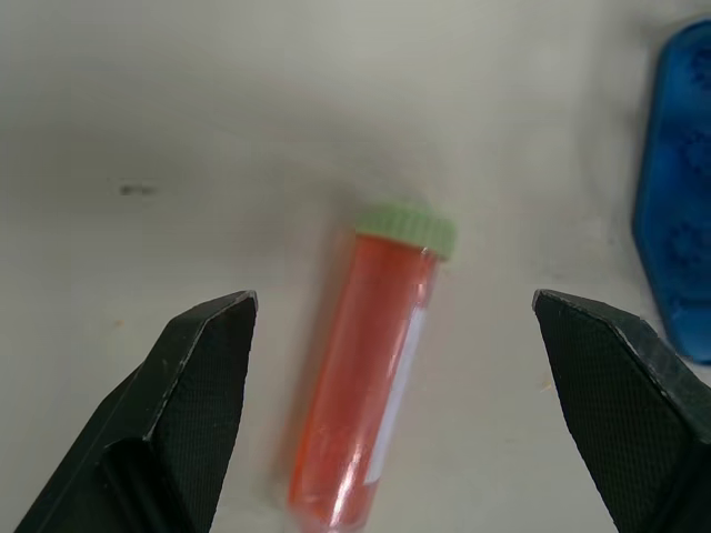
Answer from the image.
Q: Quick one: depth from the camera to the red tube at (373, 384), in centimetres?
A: about 14.0 cm
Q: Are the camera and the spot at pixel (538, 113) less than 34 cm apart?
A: yes
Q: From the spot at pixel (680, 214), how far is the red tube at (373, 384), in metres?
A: about 0.138 m
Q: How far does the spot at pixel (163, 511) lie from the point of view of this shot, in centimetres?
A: about 6.1 cm
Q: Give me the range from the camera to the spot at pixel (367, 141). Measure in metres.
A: about 0.151 m
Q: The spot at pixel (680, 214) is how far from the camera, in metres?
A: about 0.170 m
